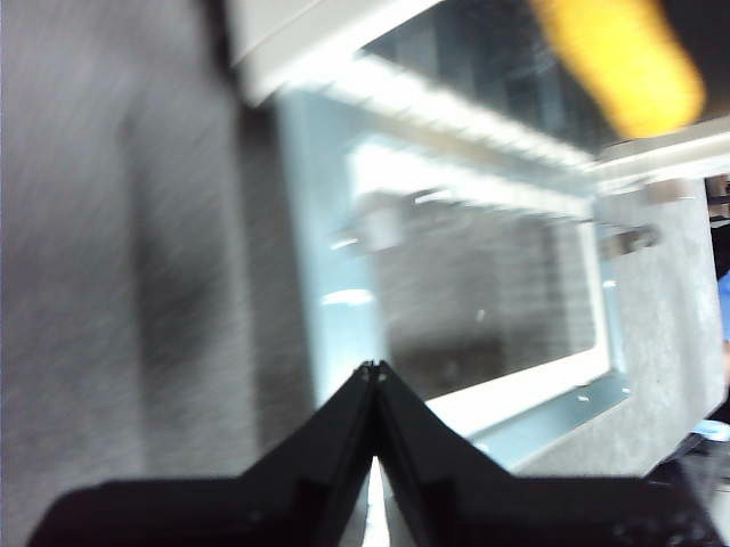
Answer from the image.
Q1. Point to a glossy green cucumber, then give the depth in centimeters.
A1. I can't tell, because I don't see any glossy green cucumber.

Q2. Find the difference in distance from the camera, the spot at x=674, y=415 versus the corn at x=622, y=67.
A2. My estimate is 35.8 cm.

